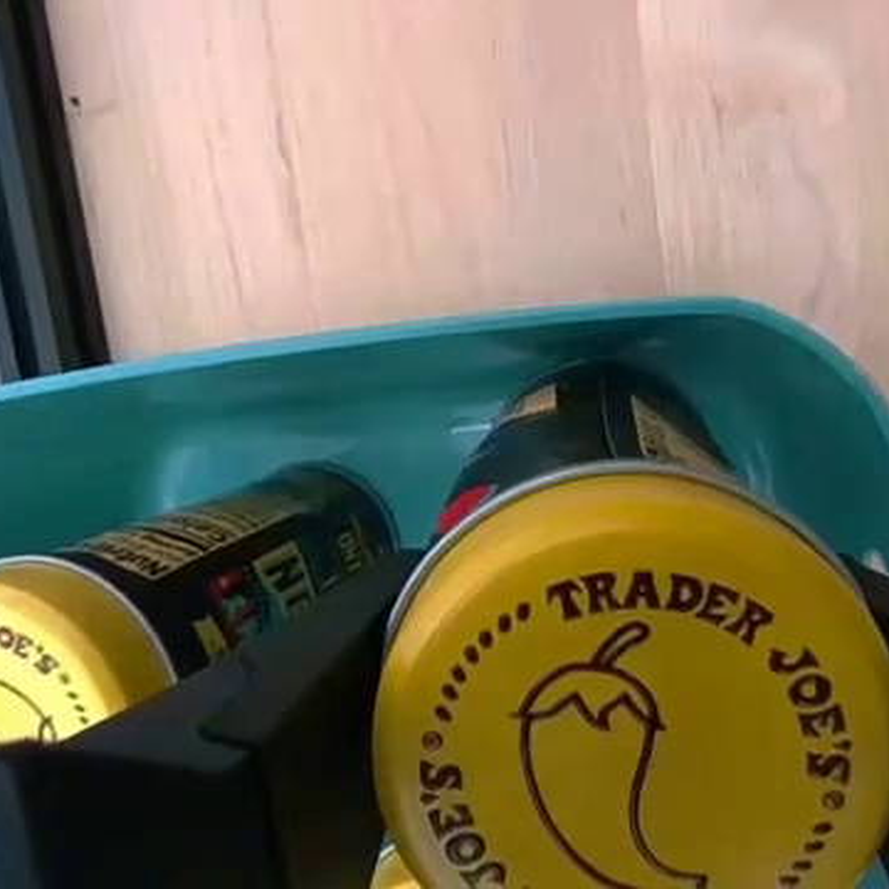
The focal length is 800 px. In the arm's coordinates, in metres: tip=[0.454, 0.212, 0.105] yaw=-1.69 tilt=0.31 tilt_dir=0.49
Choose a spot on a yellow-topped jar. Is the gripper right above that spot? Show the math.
Yellow-topped jar: at (630, 680)
Going straight down, the gripper lands at: (618, 590)
Error right in the image ≈ 0.005 m
Error up in the image ≈ 0.004 m
Image right, in the arm's axes = (cos(yaw), sin(yaw)) = (cos(-1.69), sin(-1.69)) = (-0.119, -0.993)
Image up, in the arm's axes = (-sin(yaw), cos(yaw)) = (0.993, -0.119)
Move = error right × image right + error up × image up = 0.005 × (-0.119, -0.993) + 0.004 × (0.993, -0.119) = (0.003, -0.005) m
Goal = tip + move = (0.454, 0.212) + (0.003, -0.005) = (0.457, 0.207) m
Length of the move = √(0.003² + (-0.005)²) = 0.006 m
Lined up (within 0.02 m)? 0.006 < 0.02, so yes
